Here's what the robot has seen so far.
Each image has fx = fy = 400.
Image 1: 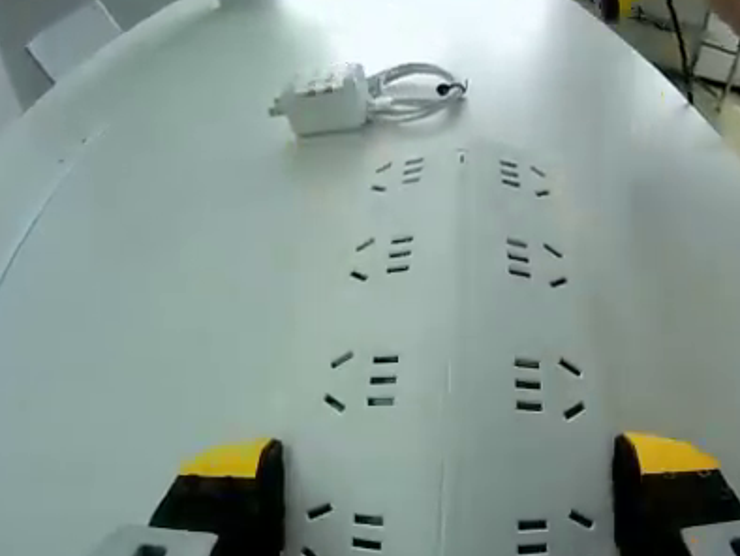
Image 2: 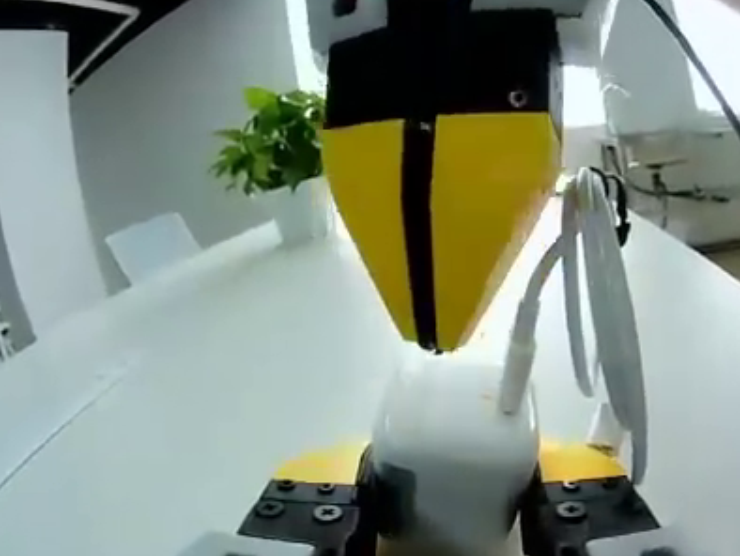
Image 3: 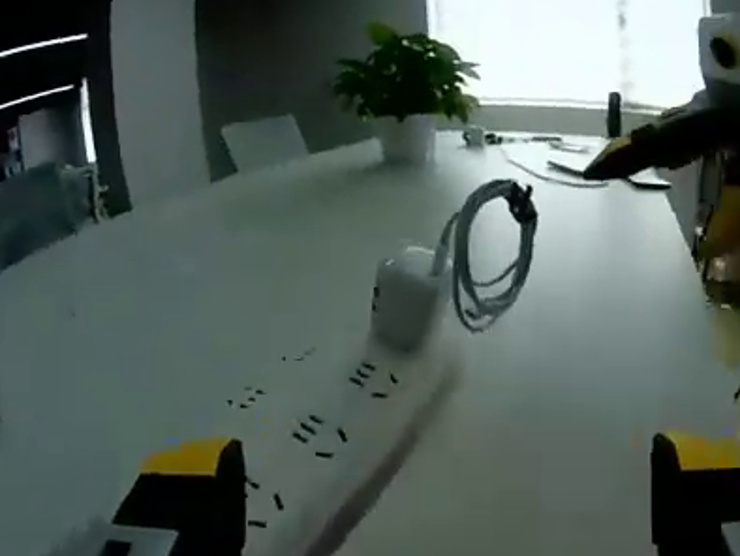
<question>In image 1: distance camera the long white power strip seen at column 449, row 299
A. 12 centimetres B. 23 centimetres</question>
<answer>A. 12 centimetres</answer>
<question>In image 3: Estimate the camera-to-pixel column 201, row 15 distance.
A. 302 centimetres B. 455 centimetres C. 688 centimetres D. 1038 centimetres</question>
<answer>A. 302 centimetres</answer>
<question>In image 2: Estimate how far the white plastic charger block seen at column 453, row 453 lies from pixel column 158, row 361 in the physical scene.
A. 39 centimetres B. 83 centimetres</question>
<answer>A. 39 centimetres</answer>
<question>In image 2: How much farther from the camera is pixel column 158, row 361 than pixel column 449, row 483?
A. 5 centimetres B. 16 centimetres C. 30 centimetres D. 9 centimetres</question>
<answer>C. 30 centimetres</answer>
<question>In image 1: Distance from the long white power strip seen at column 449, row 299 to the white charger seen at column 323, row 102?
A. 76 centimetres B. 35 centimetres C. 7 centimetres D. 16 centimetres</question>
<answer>D. 16 centimetres</answer>
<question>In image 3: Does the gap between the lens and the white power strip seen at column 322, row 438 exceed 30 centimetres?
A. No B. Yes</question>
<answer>A. No</answer>
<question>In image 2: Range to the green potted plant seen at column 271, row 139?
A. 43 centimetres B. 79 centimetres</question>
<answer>B. 79 centimetres</answer>
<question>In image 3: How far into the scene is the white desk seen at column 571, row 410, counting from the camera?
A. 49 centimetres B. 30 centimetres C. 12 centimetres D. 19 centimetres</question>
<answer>D. 19 centimetres</answer>
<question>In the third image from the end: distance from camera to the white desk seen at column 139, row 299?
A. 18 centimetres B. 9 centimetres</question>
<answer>A. 18 centimetres</answer>
